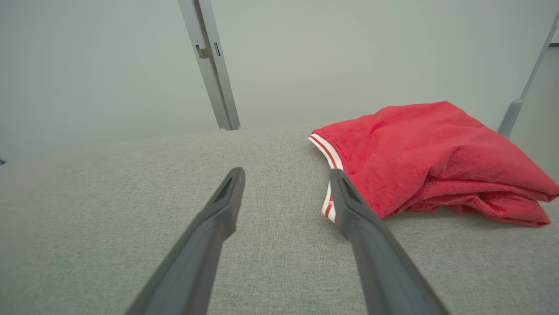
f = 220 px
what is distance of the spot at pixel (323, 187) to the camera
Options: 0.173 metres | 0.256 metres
0.256 metres
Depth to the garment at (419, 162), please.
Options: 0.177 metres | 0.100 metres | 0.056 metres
0.177 metres
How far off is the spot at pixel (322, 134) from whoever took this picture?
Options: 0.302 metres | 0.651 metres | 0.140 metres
0.302 metres
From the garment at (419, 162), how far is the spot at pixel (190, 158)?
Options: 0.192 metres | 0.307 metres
0.307 metres
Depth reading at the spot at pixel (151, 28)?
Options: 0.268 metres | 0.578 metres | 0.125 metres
0.578 metres
